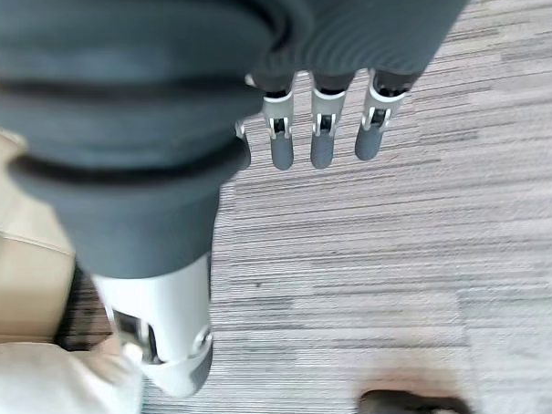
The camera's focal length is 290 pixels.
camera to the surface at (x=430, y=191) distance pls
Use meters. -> The surface at (x=430, y=191) appears at a camera distance of 0.611 m.
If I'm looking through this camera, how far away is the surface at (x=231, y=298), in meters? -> The depth of the surface at (x=231, y=298) is 0.613 m.
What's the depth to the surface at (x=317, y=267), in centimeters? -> The camera is separated from the surface at (x=317, y=267) by 60.1 cm.
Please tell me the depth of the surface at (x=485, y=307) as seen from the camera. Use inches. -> From the lens, the surface at (x=485, y=307) is about 20.2 in away.
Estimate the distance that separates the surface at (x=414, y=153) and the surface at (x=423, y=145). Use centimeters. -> A straight line from the surface at (x=414, y=153) to the surface at (x=423, y=145) would be 2.7 cm long.
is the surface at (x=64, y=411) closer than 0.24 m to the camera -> Nope
